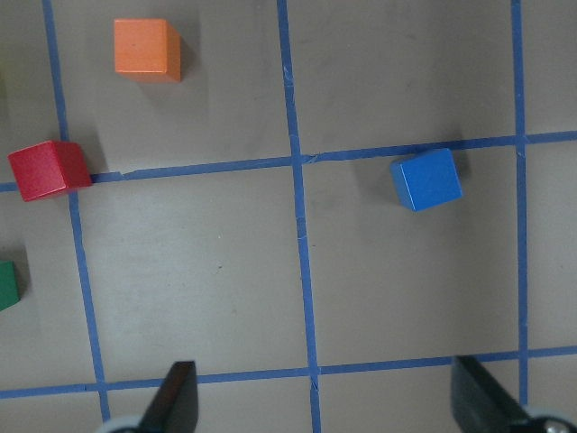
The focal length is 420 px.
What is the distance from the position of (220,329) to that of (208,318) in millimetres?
18

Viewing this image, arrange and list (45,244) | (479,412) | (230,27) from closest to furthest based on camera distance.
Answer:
(479,412) < (230,27) < (45,244)

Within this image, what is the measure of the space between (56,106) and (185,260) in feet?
0.699

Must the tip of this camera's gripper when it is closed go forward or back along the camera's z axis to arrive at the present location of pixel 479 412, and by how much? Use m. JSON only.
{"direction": "back", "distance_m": 0.037}

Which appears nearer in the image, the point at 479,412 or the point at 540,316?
the point at 479,412

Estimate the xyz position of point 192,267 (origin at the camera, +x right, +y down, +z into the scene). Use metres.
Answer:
(-0.109, 0.057, 0.466)

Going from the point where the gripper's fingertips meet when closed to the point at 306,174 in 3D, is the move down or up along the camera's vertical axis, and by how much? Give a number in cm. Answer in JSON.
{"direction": "up", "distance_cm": 10.3}

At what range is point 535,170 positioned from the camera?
44.6 cm

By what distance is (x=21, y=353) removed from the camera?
48.2 cm

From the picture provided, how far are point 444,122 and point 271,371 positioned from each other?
334 millimetres

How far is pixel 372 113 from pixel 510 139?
0.149 m

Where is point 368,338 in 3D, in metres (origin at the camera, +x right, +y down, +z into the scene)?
(0.088, 0.138, 0.474)

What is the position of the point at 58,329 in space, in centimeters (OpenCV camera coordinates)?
(-26.5, 12.9, 47.8)

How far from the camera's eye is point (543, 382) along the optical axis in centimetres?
47.7

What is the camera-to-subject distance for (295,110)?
0.442 metres

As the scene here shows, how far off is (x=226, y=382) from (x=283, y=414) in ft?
0.250

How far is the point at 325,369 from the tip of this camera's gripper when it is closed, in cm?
34.1

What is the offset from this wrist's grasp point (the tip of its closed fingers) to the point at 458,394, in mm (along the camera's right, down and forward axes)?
(44, 2, -21)

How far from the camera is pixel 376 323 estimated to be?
47.1cm

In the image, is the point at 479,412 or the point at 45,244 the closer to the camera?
the point at 479,412

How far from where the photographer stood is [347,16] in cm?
42.9

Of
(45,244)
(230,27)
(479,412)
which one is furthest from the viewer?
(45,244)

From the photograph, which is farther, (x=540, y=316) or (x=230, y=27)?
(x=540, y=316)

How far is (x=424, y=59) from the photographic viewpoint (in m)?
0.434

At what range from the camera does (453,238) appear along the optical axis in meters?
0.457

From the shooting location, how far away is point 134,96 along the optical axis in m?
0.443

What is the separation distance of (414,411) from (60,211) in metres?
0.459
